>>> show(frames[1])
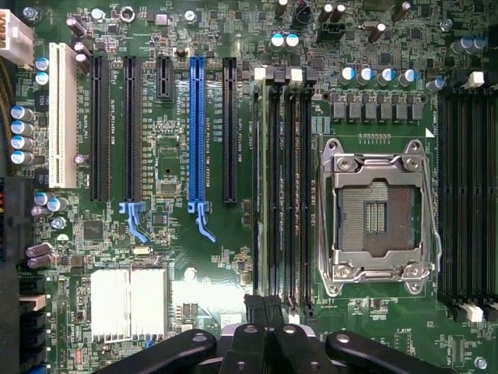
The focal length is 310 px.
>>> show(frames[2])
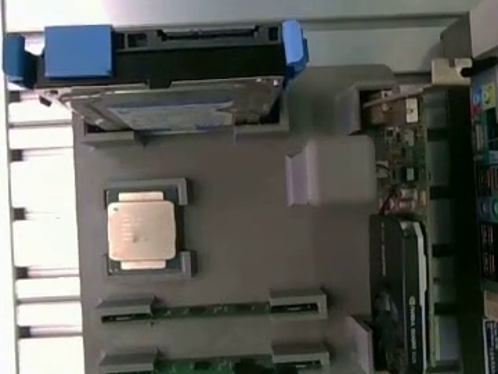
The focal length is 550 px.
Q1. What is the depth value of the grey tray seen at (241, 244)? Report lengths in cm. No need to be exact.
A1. 36 cm

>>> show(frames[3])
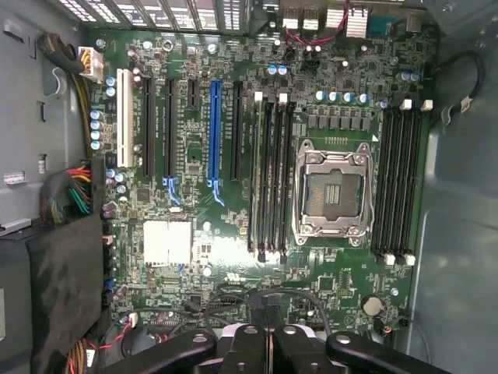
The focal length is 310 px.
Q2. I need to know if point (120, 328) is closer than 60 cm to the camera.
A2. yes

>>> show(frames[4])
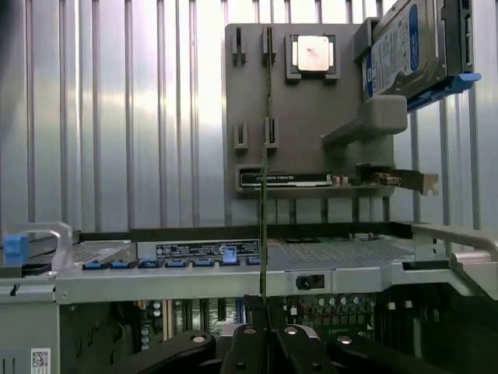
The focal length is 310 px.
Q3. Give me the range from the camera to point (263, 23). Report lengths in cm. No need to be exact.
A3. 38 cm

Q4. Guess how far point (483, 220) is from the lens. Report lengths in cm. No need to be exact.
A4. 39 cm

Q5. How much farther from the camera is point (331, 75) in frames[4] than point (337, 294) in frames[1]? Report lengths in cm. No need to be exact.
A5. 17 cm

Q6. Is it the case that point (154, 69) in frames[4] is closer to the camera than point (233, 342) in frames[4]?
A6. no

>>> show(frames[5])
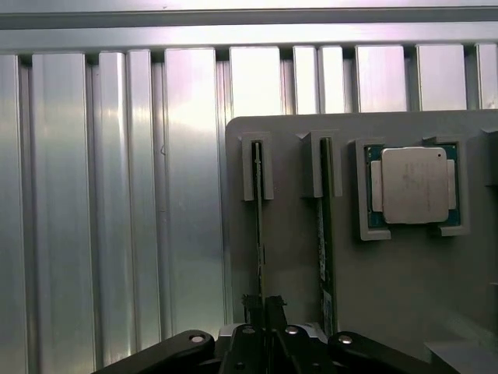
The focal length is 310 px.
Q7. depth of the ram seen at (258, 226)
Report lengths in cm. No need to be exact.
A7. 17 cm

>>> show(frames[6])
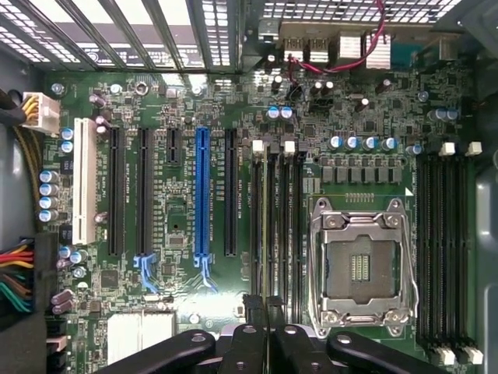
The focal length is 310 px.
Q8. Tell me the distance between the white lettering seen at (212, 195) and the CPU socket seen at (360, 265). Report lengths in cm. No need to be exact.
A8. 12 cm

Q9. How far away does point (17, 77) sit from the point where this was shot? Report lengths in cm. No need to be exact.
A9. 20 cm

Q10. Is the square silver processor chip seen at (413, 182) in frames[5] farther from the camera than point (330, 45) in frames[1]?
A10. no

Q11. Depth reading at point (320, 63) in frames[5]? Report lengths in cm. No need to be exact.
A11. 19 cm

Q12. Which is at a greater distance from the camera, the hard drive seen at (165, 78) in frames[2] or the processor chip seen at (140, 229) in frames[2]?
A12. the processor chip

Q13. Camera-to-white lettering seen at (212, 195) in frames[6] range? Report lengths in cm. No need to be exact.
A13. 23 cm

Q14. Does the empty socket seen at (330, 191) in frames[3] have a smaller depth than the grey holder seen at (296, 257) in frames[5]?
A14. no

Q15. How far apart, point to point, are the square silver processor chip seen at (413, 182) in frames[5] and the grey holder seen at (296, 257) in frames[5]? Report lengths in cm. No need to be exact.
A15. 8 cm

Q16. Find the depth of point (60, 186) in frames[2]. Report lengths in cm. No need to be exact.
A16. 37 cm

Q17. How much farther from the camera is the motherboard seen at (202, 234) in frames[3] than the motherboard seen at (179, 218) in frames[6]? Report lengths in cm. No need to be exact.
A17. 8 cm

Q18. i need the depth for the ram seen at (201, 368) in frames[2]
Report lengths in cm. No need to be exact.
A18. 35 cm

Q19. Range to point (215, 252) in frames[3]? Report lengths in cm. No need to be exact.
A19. 31 cm

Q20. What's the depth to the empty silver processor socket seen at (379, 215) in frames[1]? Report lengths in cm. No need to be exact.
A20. 20 cm

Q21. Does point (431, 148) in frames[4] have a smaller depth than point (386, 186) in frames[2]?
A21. no

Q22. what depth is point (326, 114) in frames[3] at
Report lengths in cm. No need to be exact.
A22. 29 cm

